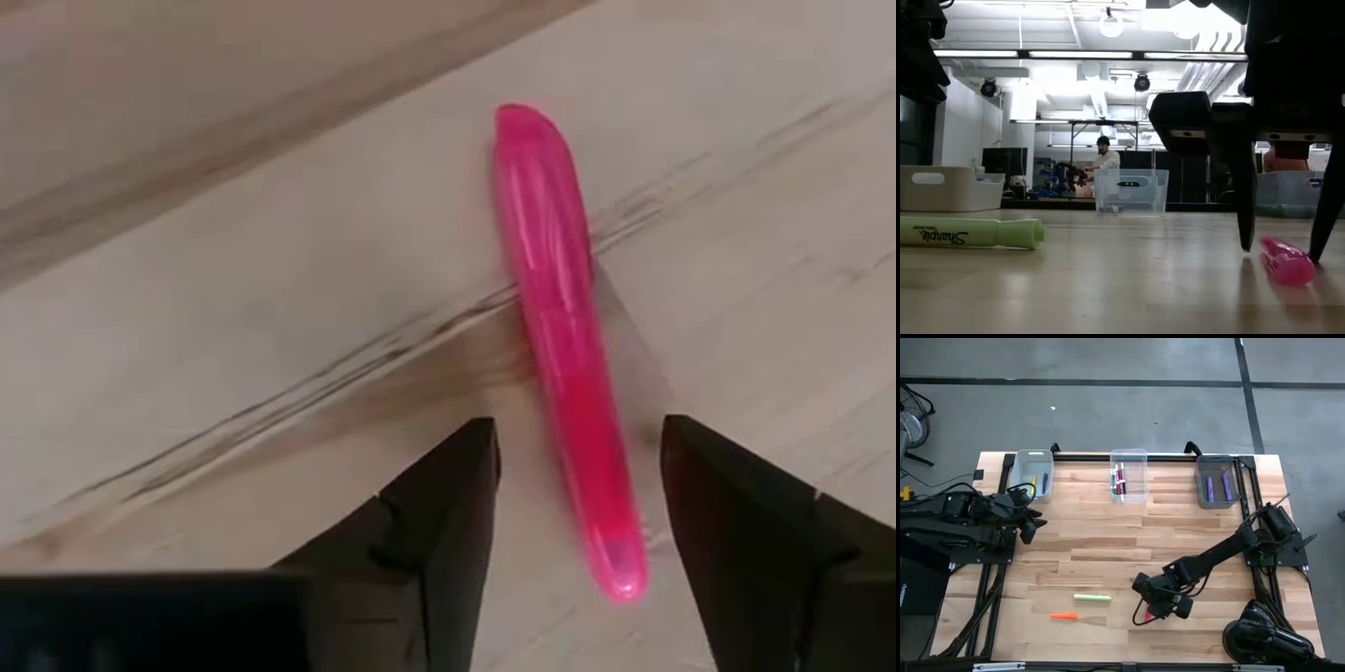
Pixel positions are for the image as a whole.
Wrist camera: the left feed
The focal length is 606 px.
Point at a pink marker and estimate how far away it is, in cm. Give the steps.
Position in the image: (562, 316)
Edge pixels: (520, 105), (613, 599)
Apparent size = √((613 − 520)² + (599 − 105)²) = 503 px
Actual size ≈ 8.7 cm
Distance = focal length × actual size / apparent size = 606 × 8.7 / 503 = 10.5 cm
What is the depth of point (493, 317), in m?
0.106
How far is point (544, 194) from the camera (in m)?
0.101
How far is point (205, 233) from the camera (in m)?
0.101
